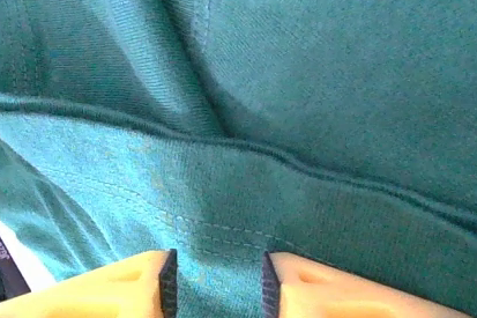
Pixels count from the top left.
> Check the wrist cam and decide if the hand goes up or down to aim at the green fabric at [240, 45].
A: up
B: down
A
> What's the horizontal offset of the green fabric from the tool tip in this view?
4mm to the right.
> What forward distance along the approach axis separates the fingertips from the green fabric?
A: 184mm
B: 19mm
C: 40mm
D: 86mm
B
